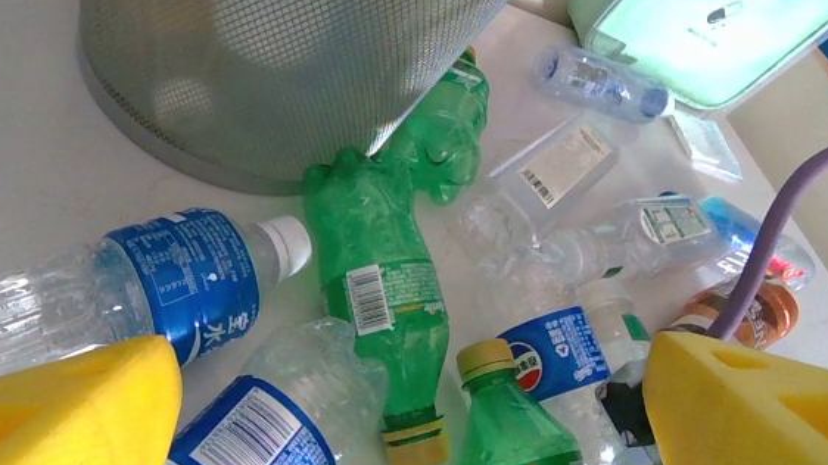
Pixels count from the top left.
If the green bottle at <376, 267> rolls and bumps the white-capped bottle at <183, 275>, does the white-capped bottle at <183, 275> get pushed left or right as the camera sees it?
left

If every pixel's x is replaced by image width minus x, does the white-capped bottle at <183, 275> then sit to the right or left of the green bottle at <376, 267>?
right

